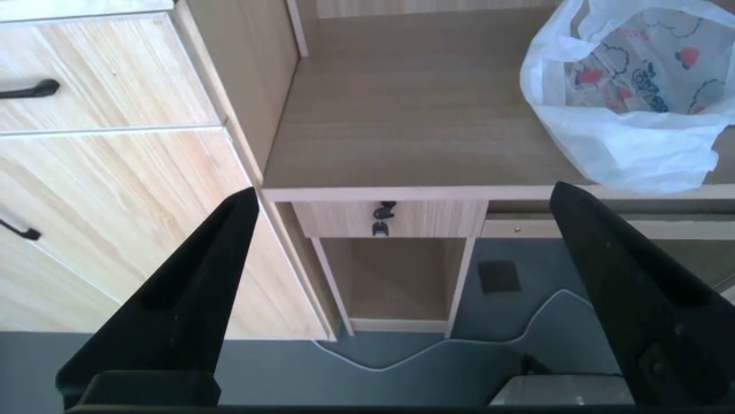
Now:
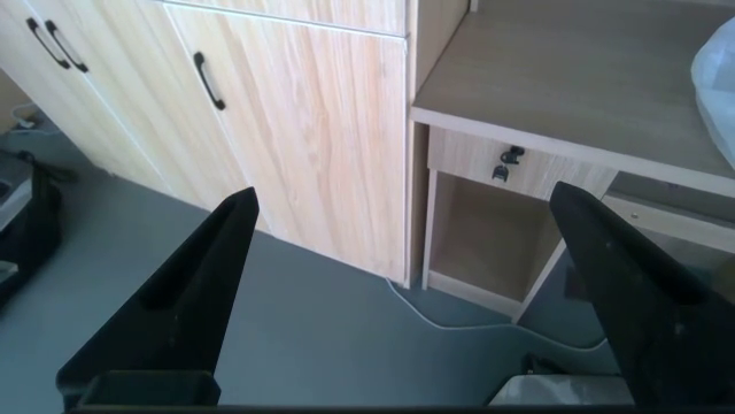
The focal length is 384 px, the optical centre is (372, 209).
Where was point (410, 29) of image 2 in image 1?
[226, 113]
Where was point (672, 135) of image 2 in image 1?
[525, 152]
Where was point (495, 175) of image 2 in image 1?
[375, 231]
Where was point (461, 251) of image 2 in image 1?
[375, 286]
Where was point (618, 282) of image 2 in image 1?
on the gripper
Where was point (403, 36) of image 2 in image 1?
[220, 124]
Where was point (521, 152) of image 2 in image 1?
[393, 204]
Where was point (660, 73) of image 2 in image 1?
[498, 86]
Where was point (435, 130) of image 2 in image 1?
[299, 205]
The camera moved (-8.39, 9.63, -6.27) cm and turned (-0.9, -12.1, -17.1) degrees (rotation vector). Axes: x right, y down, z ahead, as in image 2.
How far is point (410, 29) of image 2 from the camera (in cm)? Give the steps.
In image 1: (226, 113)
Lens distortion: small
Corrected for the turn = (226, 113) rotated by (0.9, 12.1, 17.1) degrees = (345, 86)
Parallax in x = 345 - 410 = -65 px
Pixels from centre = 345 - 372 = -27 px
Depth = (focal length * move right - pixels from centre * move ahead) / parallax = (384 * (-8.39) - (-27) * (-6.27)) / (-65) = (-3221.76 - 169.29) / (-65) = -3391.05 / (-65) = 52.2 cm
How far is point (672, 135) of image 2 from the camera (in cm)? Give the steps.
In image 1: (525, 152)
Lens distortion: small
Corrected for the turn = (525, 152) rotated by (0.9, 12.1, 17.1) degrees = (641, 205)
Parallax in y = 205 - 135 = 70 px
Pixels from centre = 205 - 209 = -4 px
Depth = (focal length * move down - pixels from centre * move ahead) / parallax = (384 * 9.63 - (-4) * (-6.27)) / 70 = (3697.92 - 25.08) / 70 = 3672.84 / 70 = 52.5 cm
